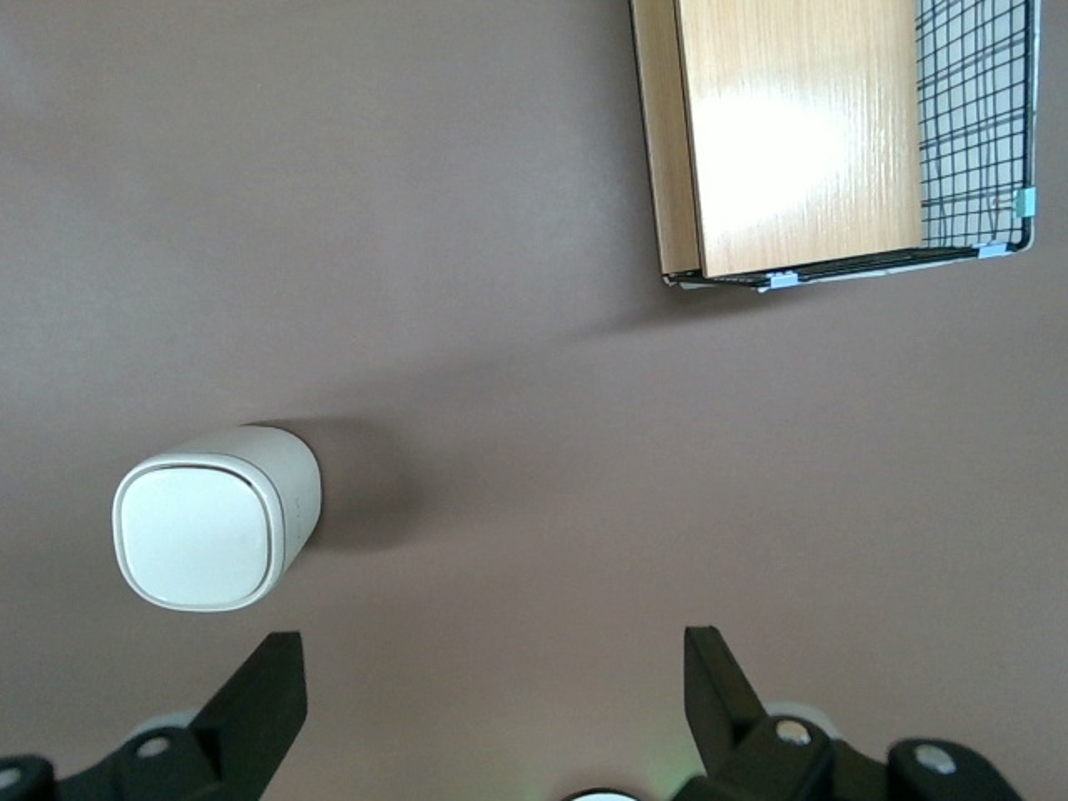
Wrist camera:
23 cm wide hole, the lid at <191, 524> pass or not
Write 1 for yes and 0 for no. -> 1
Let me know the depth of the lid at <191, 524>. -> The depth is 49.8 cm.
